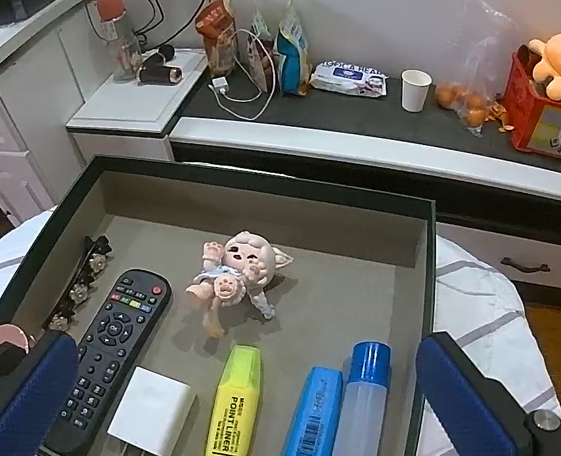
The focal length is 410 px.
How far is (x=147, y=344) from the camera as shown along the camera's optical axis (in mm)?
269

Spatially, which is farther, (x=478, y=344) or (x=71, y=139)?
(x=71, y=139)

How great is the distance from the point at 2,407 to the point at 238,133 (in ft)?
2.868

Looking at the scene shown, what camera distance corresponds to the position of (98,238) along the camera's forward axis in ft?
1.029

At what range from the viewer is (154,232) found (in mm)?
333

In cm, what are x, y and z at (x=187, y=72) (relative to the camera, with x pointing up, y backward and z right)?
(42.0, -101.8, -24.6)

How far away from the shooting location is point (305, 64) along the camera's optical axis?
954 millimetres

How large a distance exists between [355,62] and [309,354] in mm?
948

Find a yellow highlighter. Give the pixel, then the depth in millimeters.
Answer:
(230, 420), 222 millimeters

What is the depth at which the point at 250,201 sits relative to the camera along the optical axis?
1.016ft

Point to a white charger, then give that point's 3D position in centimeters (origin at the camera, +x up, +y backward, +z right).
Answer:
[152,412], at (-11.2, -21.8, -7.5)

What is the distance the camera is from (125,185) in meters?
0.328

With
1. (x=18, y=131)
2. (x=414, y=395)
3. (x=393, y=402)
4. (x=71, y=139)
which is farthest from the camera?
(x=71, y=139)

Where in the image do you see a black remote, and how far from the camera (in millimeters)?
[111, 355], 249 millimeters

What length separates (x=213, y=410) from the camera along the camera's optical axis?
0.229 m

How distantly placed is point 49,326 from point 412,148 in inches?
31.06

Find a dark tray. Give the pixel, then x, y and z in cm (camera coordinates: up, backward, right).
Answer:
(429, 296), at (-4.2, -23.7, 9.2)

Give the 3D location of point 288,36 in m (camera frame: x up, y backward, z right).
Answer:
(0.443, -0.869, 0.026)

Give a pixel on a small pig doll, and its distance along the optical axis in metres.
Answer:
(239, 269), 0.261 metres

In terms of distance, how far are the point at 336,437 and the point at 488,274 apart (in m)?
0.186

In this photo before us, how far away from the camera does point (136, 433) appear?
209 millimetres

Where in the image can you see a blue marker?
(310, 440)

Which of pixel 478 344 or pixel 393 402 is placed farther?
pixel 478 344
